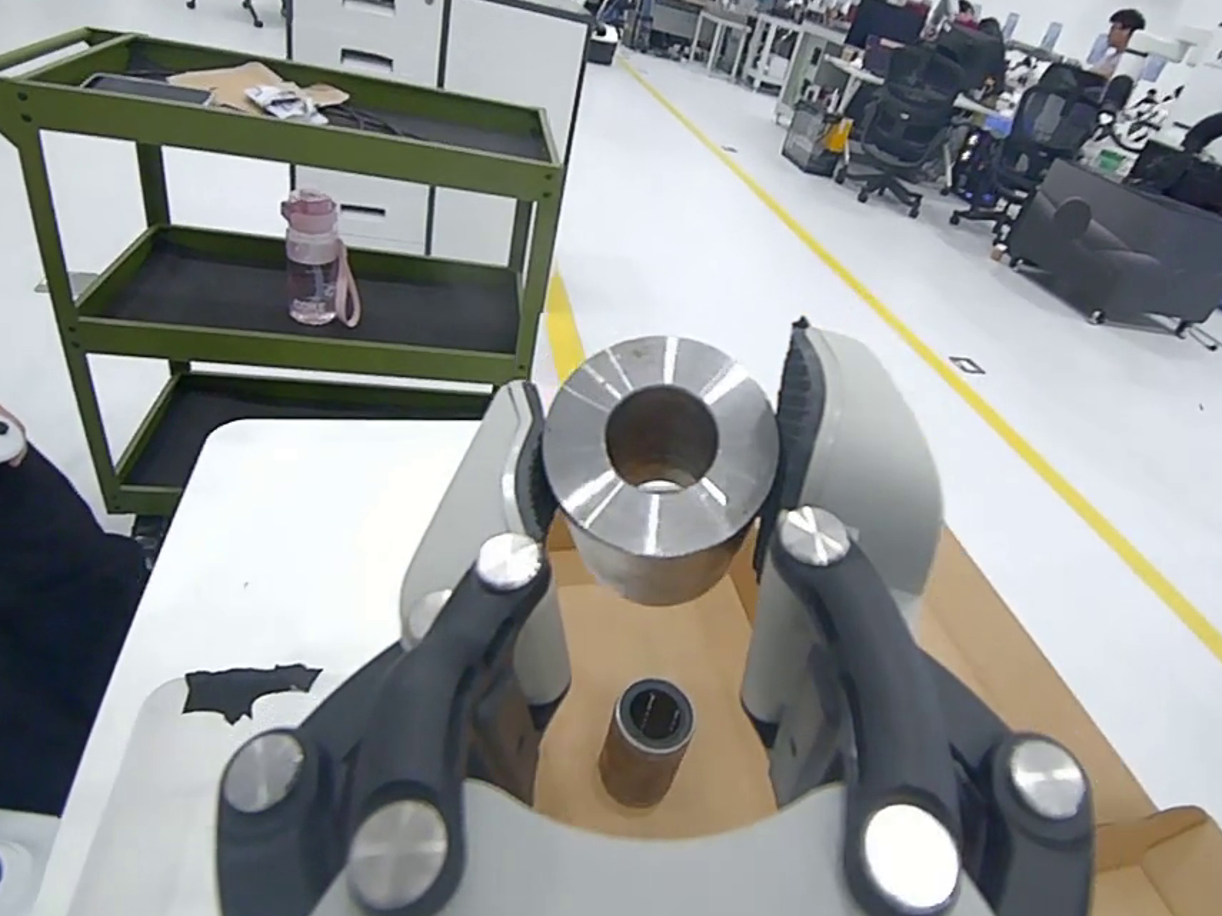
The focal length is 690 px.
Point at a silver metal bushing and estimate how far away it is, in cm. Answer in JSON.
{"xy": [655, 510], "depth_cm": 10.6}
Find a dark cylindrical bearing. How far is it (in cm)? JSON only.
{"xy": [655, 720], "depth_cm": 43.9}
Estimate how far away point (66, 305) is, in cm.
86.2
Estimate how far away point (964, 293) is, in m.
3.12
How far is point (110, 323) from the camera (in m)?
0.90
